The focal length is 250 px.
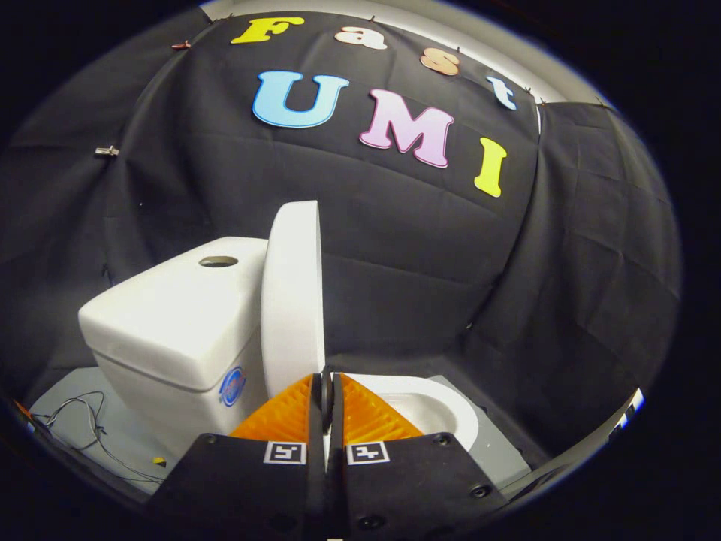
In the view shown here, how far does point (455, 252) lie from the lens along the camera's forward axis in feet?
3.14

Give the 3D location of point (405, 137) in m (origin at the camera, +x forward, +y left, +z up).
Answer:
(0.767, -0.179, 0.557)

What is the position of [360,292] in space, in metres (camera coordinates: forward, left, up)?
(0.914, 0.000, -0.094)

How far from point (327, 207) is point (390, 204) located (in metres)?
0.22

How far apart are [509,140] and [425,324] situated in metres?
1.11

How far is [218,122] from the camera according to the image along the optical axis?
0.59m

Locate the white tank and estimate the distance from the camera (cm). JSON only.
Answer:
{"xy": [173, 315], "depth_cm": 12.4}

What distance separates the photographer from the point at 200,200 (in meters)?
0.67

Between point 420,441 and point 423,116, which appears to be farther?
point 423,116

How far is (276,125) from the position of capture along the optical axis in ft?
2.14

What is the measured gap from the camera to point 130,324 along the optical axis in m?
0.10

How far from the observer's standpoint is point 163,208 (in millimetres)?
643

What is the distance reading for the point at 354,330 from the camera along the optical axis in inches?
38.44

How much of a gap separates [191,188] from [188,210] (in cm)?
9.2

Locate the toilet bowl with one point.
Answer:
(436, 406)

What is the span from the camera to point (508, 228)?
0.99 metres

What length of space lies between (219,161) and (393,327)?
0.99 meters

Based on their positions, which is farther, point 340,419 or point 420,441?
point 340,419

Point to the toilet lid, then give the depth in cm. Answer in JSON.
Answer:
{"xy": [294, 300], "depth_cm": 13.3}

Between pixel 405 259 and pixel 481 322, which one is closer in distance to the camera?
pixel 405 259
